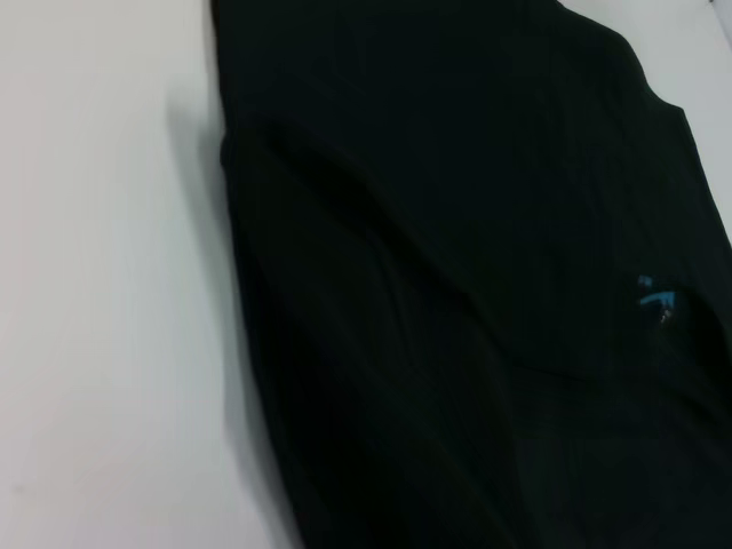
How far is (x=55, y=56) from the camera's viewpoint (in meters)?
0.19

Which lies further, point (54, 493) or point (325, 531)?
point (325, 531)

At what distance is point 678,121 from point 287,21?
0.45 metres

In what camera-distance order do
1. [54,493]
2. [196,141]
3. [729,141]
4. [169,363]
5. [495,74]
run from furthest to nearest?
1. [729,141]
2. [495,74]
3. [196,141]
4. [169,363]
5. [54,493]

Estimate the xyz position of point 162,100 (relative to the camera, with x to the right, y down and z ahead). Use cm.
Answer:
(-6.0, -5.5, 21.6)

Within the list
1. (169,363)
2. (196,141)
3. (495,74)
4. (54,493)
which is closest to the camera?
(54,493)

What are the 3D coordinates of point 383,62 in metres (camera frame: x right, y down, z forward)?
(0.012, -0.102, 0.329)

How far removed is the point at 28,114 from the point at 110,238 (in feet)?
0.12

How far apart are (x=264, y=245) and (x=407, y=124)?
0.14 m

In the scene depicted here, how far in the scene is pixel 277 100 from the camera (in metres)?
0.26

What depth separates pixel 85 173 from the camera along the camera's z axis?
18.6 cm

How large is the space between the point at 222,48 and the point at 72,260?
105 mm

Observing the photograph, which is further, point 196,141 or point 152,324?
point 196,141

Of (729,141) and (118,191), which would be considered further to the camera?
(729,141)

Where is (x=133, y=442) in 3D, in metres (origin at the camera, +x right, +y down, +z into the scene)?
(-0.053, 0.039, 0.165)

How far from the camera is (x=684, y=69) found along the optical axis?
2.386 feet

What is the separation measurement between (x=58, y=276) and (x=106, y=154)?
0.136 feet

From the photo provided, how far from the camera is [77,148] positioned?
187 mm

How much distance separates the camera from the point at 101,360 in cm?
16.8

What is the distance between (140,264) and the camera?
0.611 feet

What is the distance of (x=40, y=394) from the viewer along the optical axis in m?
0.15

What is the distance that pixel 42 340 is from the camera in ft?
0.53

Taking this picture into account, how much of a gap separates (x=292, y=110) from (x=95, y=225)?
0.341ft
